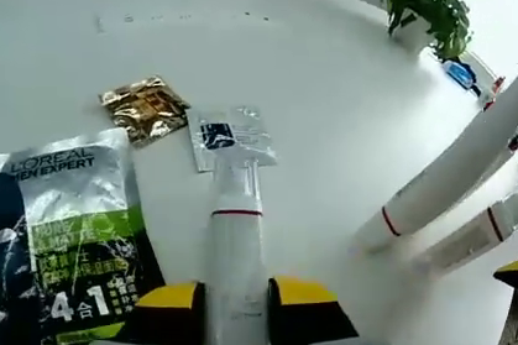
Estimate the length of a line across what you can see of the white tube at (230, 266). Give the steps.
Physical size: about 2.4 cm
Opposite edges: (208, 267), (263, 266)
Size in pixels = sqrt((263 - 208)^2 + (267 - 266)^2) = 55 px
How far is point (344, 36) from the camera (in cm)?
47.6
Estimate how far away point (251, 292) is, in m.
0.10
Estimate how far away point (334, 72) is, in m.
0.34
